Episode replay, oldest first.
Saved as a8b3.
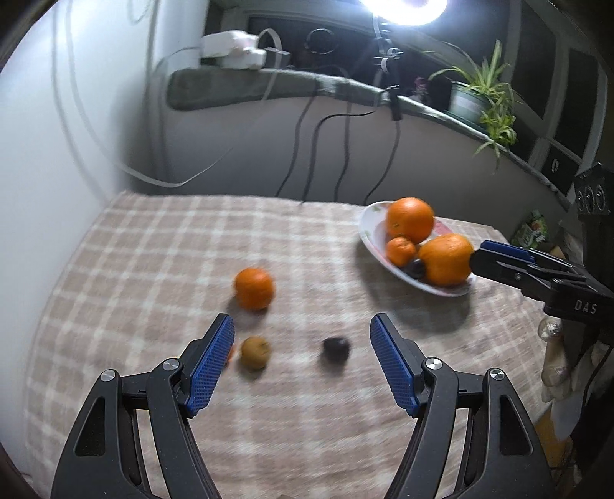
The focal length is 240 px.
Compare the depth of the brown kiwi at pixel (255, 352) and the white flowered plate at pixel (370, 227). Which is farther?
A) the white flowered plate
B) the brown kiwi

A) the white flowered plate

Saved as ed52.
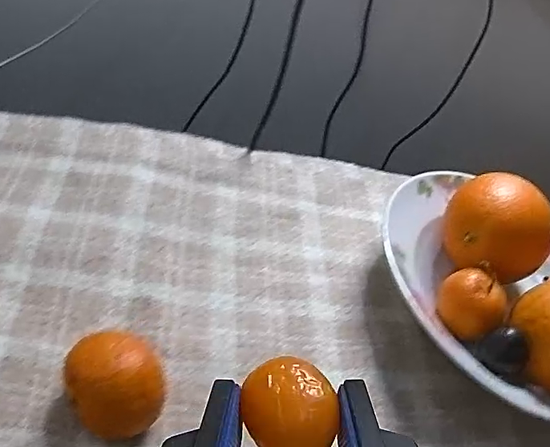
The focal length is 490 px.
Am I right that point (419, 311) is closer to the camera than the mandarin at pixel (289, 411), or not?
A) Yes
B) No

B) No

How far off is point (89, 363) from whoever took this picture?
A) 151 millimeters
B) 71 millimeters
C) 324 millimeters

A) 151 millimeters

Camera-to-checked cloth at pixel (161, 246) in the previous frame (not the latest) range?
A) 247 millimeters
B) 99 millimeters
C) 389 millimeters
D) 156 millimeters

A) 247 millimeters

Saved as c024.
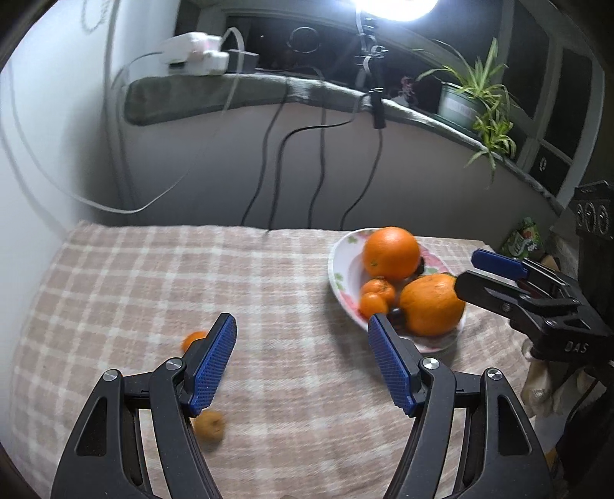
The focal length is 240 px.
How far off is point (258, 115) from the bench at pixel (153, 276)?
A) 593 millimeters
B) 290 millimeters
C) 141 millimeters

B) 290 millimeters

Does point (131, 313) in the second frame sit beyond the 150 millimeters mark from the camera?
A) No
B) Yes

B) Yes

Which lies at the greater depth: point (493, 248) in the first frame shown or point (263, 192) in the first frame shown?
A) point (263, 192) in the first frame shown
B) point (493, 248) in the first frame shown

A) point (263, 192) in the first frame shown

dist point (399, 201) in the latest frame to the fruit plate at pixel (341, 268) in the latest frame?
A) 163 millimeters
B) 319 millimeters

B) 319 millimeters

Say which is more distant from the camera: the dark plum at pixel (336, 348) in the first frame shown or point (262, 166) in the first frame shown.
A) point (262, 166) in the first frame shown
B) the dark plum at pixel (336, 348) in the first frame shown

A) point (262, 166) in the first frame shown

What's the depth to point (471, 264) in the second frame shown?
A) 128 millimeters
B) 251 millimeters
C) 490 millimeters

B) 251 millimeters

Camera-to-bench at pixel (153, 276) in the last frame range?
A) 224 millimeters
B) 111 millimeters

A) 224 millimeters

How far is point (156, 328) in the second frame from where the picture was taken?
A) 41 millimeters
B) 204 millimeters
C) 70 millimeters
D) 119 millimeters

B) 204 millimeters

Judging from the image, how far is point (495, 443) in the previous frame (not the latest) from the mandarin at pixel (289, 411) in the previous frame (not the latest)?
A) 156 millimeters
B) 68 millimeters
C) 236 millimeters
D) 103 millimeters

A) 156 millimeters

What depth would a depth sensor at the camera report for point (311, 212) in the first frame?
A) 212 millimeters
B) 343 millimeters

B) 343 millimeters

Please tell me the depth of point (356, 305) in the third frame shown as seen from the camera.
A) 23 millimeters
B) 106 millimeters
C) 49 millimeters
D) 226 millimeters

D) 226 millimeters

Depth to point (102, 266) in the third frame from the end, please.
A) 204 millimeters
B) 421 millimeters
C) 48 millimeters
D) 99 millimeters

A) 204 millimeters

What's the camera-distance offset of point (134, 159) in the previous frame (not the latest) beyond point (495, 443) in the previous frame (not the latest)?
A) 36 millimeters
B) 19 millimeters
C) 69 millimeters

C) 69 millimeters

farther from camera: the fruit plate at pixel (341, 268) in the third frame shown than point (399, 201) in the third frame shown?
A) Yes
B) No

B) No

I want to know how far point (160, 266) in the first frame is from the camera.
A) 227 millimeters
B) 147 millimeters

A) 227 millimeters

